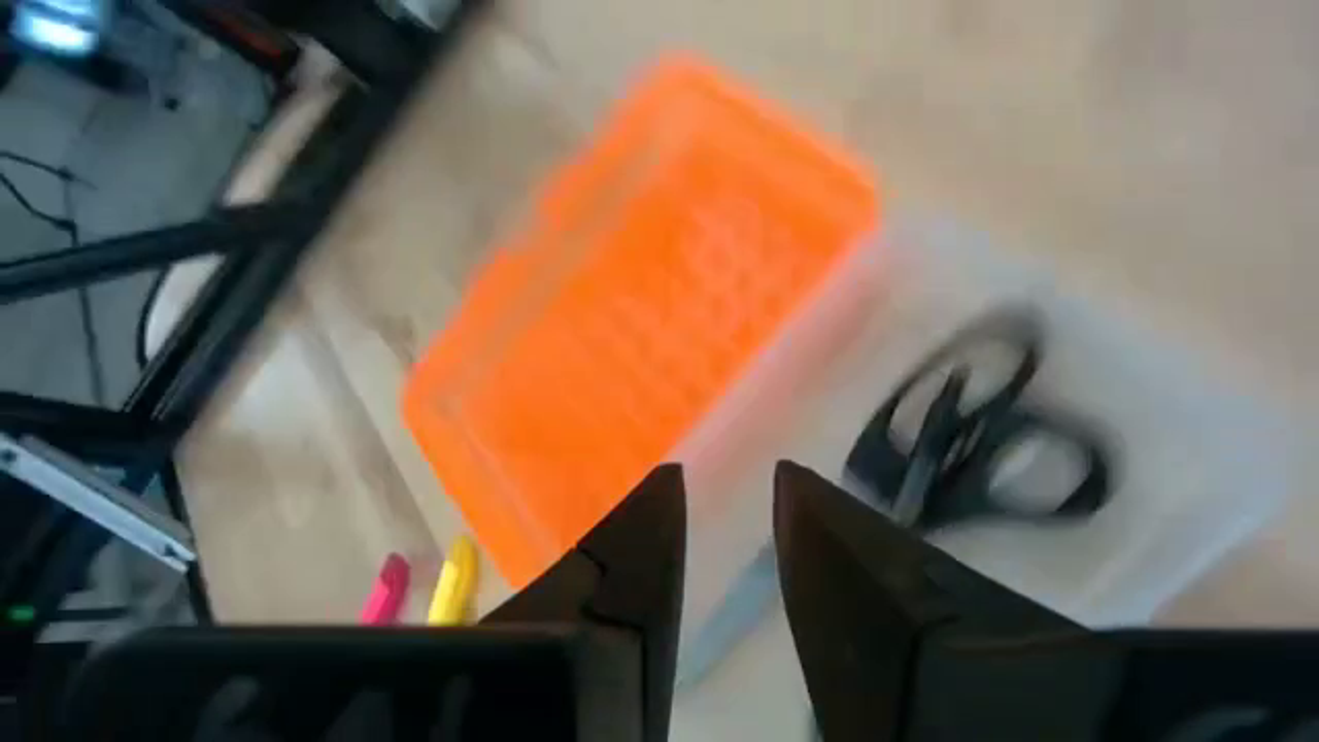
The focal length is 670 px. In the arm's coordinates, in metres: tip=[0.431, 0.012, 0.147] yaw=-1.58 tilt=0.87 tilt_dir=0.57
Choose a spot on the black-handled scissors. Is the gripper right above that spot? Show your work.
Black-handled scissors: at (932, 475)
Where the gripper would land: (930, 549)
Error right in the image ≈ 0.006 m
Error up in the image ≈ 0.023 m
Image right, in the arm's axes = (cos(yaw), sin(yaw)) = (cos(-1.58), sin(-1.58)) = (-0.009, -1.000)
Image up, in the arm's axes = (-sin(yaw), cos(yaw)) = (1.000, -0.009)
Move = error right × image right + error up × image up = 0.006 × (-0.009, -1.000) + 0.023 × (1.000, -0.009) = (0.023, -0.006) m
Goal = tip + move = (0.431, 0.012) + (0.023, -0.006) = (0.454, 0.006) m
Length of the move = √(0.023² + (-0.006)²) = 0.024 m
Lined up (within 0.02 m)? 0.024 ≥ 0.02, so no
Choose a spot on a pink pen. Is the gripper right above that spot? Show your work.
Pink pen: at (382, 609)
Where the gripper would land: (930, 549)
Error right in the image ≈ -0.272 m
Error up in the image ≈ -0.022 m
Image right, in the arm's axes = (cos(yaw), sin(yaw)) = (cos(-1.58), sin(-1.58)) = (-0.009, -1.000)
Image up, in the arm's axes = (-sin(yaw), cos(yaw)) = (1.000, -0.009)
Move = error right × image right + error up × image up = -0.272 × (-0.009, -1.000) + (-0.022) × (1.000, -0.009) = (-0.020, 0.272) m
Goal = tip + move = (0.431, 0.012) + (-0.020, 0.272) = (0.411, 0.284) m
Length of the move = √((-0.020)² + 0.272²) = 0.273 m
Lined up (within 0.02 m)? 0.273 ≥ 0.02, so no
